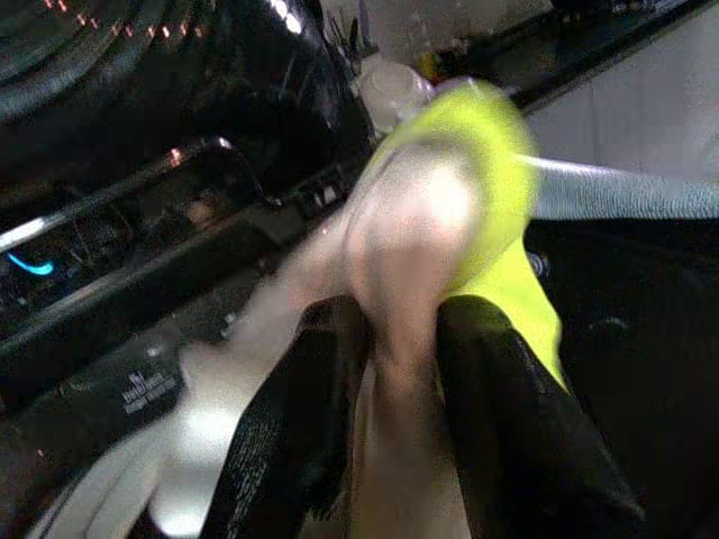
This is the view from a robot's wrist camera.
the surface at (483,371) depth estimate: 7.0 centimetres
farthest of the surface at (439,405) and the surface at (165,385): The surface at (165,385)
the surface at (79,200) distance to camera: 30.4 centimetres
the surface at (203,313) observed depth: 36.6 centimetres
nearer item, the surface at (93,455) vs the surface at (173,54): The surface at (173,54)
